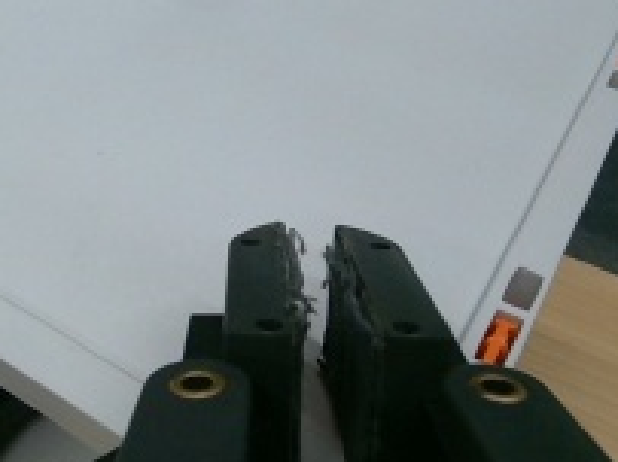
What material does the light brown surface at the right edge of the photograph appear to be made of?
Wood or wood laminate
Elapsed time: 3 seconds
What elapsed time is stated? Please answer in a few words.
3 seconds
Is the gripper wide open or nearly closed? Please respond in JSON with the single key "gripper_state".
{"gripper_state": "nearly closed"}
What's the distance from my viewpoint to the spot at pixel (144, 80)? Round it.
Around 0.16m.
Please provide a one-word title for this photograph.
Gripper
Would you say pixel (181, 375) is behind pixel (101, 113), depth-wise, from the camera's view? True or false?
False
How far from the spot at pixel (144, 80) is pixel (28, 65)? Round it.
I get 0.03m.
